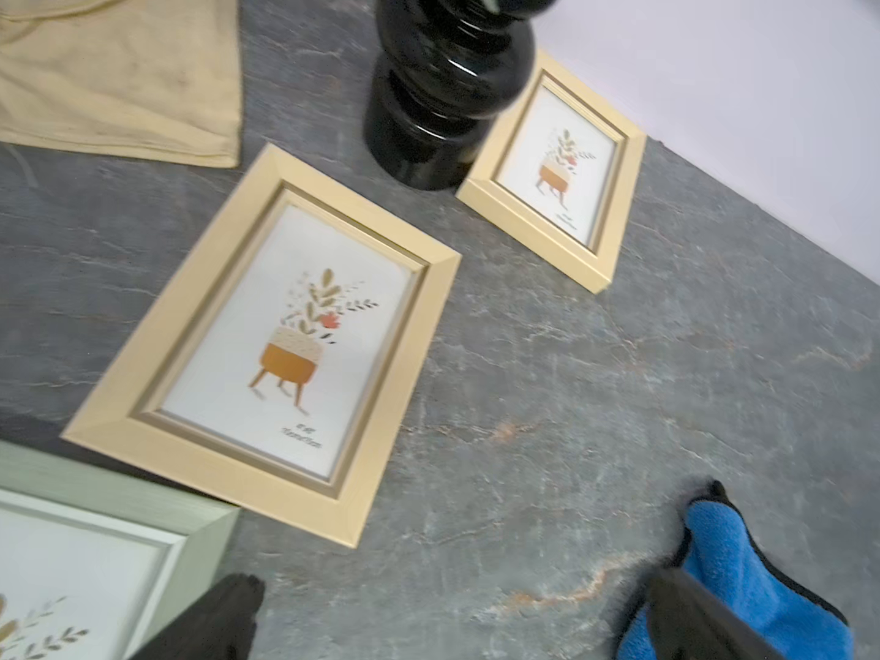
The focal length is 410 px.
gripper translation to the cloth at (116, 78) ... 19.8 centimetres left, 12.0 centimetres up, 23.5 centimetres forward
